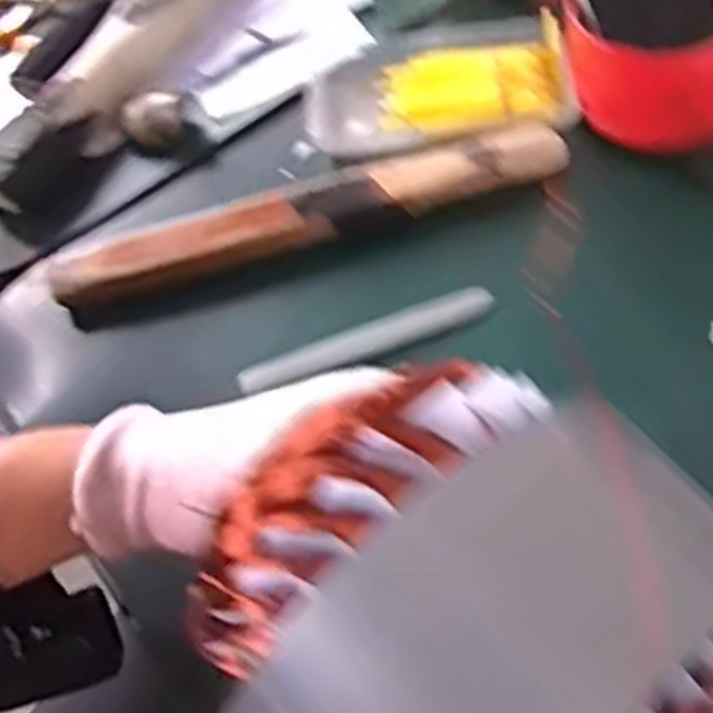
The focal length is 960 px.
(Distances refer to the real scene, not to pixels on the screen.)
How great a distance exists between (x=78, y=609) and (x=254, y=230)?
0.203m

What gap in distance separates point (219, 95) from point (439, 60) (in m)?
0.140

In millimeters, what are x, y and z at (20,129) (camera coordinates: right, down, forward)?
(-188, -131, 565)

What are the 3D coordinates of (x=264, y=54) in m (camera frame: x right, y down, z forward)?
(-0.057, -0.192, 0.605)

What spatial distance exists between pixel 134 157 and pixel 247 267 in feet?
0.383

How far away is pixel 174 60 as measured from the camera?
1.995 feet

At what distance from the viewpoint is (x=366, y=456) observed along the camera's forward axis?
0.265 m

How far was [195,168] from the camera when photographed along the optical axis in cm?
57.7

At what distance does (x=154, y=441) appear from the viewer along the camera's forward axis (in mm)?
373

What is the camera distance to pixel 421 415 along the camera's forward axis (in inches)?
10.61

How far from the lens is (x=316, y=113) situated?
568 mm

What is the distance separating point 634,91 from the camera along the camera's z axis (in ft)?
1.620

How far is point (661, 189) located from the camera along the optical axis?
51.4cm

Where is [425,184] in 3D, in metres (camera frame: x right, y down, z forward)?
(0.039, -0.095, 0.524)

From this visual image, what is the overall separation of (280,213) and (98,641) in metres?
0.224

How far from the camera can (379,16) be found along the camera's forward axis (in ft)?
1.998
